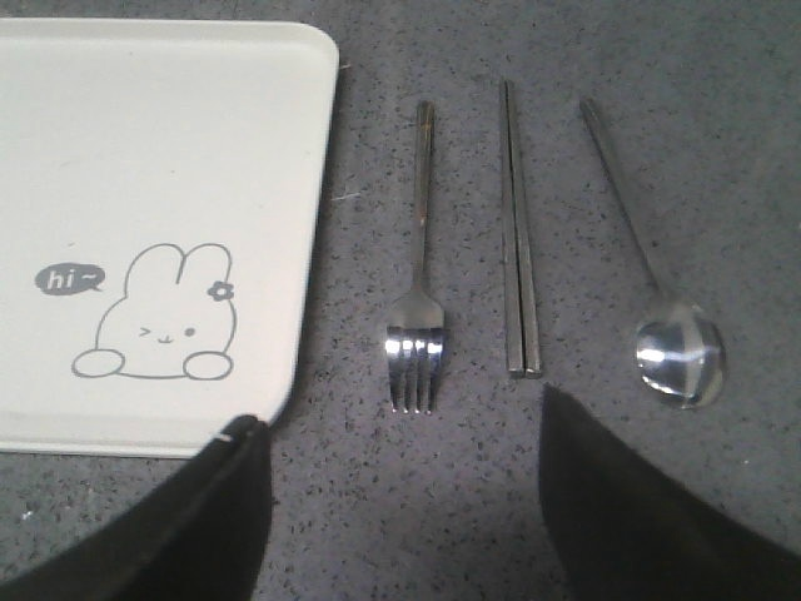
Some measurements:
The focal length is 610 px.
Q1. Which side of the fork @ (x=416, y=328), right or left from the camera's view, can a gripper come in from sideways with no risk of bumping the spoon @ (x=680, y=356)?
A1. left

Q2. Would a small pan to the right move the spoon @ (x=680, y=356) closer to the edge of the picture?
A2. no

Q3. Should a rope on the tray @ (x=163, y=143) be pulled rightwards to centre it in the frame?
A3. yes

